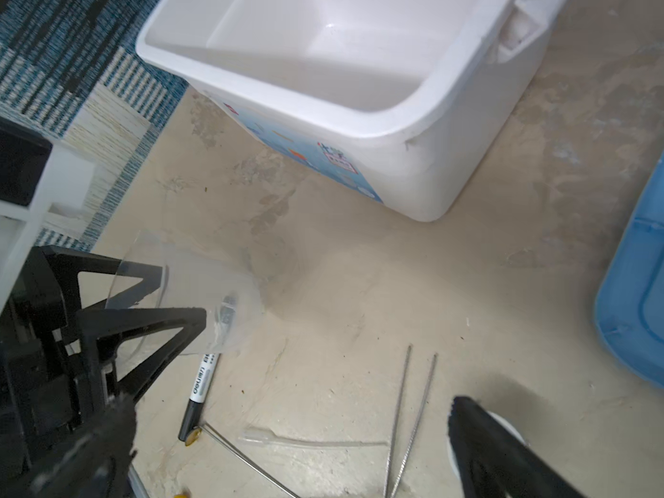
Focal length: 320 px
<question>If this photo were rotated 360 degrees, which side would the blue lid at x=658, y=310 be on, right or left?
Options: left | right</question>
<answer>right</answer>
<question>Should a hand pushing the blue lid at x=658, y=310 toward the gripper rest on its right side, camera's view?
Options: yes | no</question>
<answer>yes</answer>
